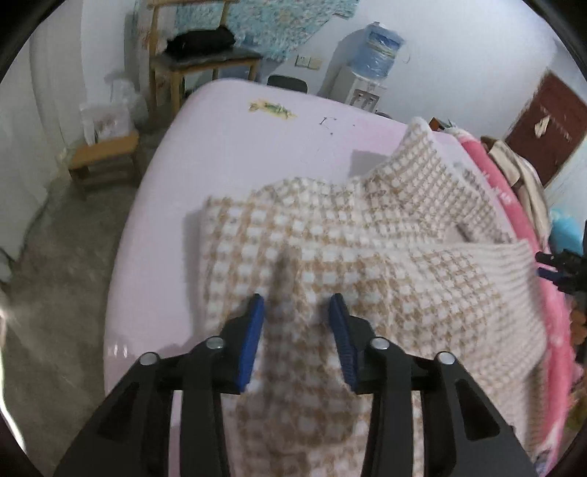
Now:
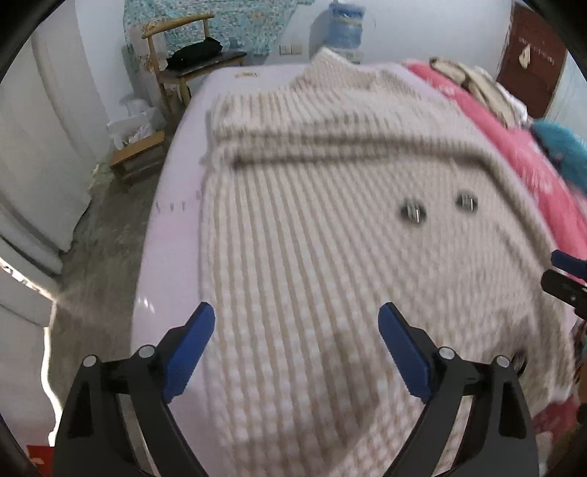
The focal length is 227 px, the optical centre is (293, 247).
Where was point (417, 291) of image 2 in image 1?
out of view
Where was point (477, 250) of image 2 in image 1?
out of view
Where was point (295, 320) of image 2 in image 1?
out of view
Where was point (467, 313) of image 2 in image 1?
out of view
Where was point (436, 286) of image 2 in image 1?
out of view
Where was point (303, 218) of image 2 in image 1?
out of view
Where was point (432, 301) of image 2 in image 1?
out of view
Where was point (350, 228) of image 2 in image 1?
out of view
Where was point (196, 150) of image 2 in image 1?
hidden
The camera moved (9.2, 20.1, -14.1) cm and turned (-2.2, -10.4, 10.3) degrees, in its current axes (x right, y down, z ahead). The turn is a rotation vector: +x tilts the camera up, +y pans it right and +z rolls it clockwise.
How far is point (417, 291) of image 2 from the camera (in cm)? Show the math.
Same point in image 1: out of view, so can't triangulate
Depth ≈ 15.2 cm
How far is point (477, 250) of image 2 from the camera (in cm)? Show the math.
Same point in image 1: out of view, so can't triangulate
Depth ≈ 15.6 cm
